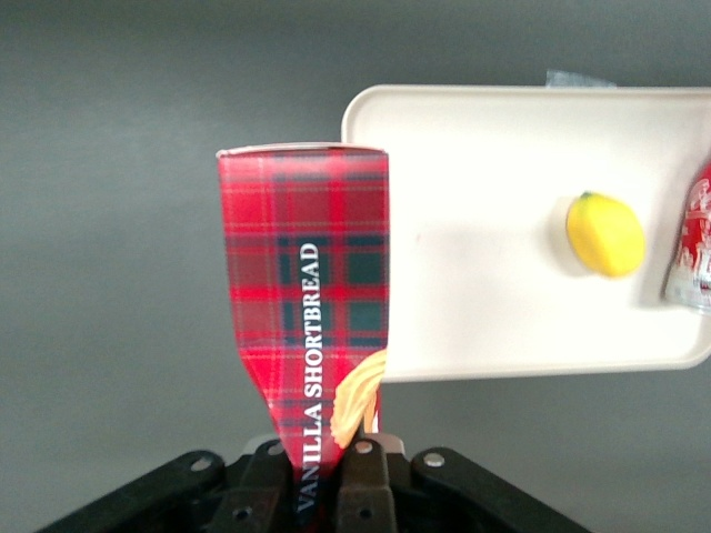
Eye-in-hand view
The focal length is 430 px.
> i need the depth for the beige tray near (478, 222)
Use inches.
15.6in
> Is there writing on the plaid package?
Yes, there is.
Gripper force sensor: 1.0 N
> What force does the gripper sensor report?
The gripper force sensor reports 1.0 N.
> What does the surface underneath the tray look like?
Plain dark grey surface
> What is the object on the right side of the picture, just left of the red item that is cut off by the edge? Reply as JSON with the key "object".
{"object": "lemon"}
